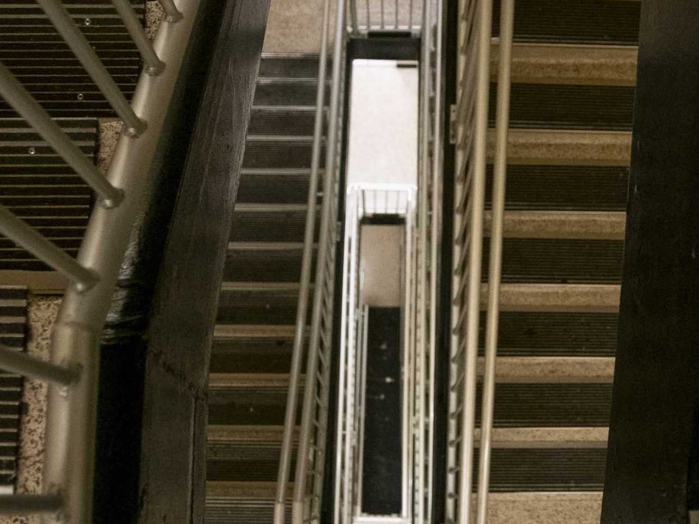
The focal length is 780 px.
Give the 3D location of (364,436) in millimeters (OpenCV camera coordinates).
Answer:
(158, 1645, 7494)

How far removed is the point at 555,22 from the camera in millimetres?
2989

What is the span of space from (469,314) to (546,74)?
144 cm

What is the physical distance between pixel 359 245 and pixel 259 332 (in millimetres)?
2856

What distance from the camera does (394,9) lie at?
21.8ft

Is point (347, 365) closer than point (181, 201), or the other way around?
point (181, 201)

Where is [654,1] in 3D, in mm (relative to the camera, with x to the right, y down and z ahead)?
(450, -385, 1102)

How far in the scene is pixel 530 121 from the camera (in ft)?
9.95

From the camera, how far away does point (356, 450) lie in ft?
22.3

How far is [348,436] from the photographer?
5.07m

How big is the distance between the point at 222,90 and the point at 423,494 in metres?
3.80

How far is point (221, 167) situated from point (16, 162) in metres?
0.38

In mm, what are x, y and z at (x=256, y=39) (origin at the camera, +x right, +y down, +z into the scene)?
(-245, -596, 2111)

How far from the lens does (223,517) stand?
4.30m

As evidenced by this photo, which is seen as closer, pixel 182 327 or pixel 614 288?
pixel 182 327

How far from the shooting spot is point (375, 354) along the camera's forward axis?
26.9 feet

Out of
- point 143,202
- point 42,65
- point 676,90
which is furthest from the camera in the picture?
point 42,65

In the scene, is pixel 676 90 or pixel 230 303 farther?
pixel 230 303

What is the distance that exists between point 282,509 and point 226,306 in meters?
2.26

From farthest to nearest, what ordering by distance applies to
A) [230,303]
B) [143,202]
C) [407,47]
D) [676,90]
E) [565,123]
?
[407,47] > [230,303] > [565,123] > [143,202] > [676,90]

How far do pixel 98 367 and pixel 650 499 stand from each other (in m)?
0.77

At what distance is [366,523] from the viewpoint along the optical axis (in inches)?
258

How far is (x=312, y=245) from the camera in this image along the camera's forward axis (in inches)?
177
